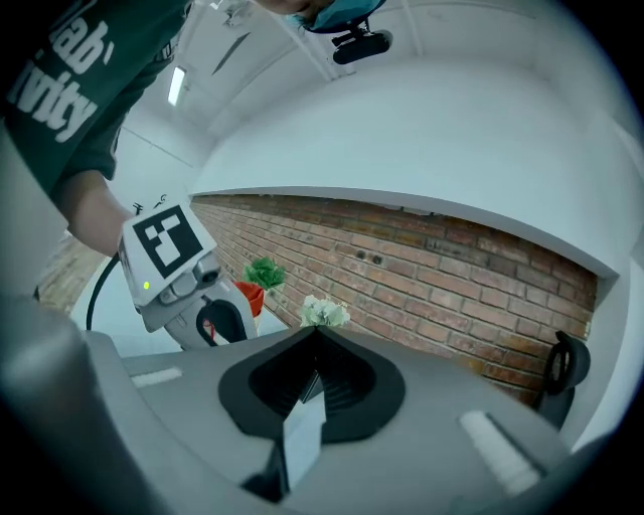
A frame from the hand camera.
**Estimate how far from the lens the point at (215, 320) is.
A: 24.1cm B: 16.3cm**
B

**Which lies at the greater depth: the point at (228, 292) or the point at (197, 174)?
A: the point at (228, 292) B: the point at (197, 174)**
B

**depth from camera for the point at (435, 209)
A: 28.6cm B: 44.0cm**
B

**What's the camera's distance to the point at (343, 155)?
A: 167.3cm B: 102.5cm C: 62.8cm**
C

**From this vantage point, how far off is the point at (451, 328)?
A: 72.6cm B: 37.7cm**
B

